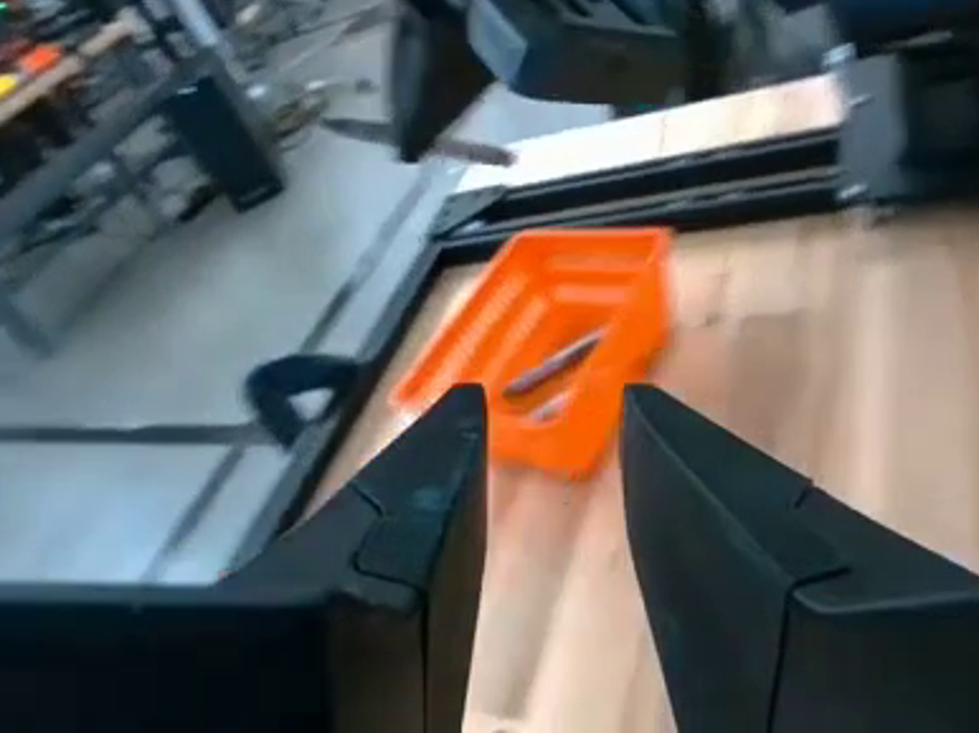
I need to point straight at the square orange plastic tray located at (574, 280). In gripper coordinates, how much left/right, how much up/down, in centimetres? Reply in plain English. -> In the gripper frame, pointing the fingers straight at the square orange plastic tray located at (574, 280) calls for a shift of 4.5 cm right and 12.5 cm down.
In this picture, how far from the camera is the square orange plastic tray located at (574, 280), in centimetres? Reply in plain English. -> In camera coordinates, the square orange plastic tray located at (574, 280) has a depth of 53.5 cm.
